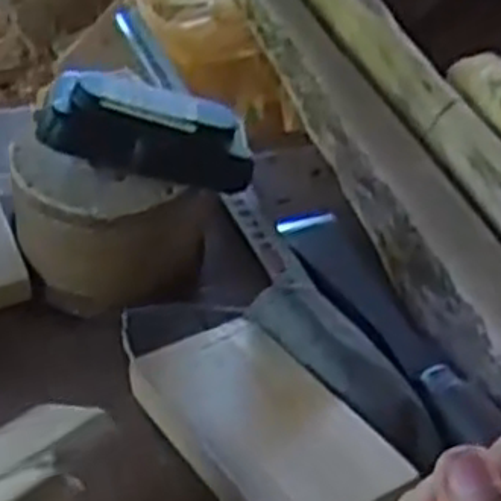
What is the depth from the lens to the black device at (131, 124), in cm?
47.6
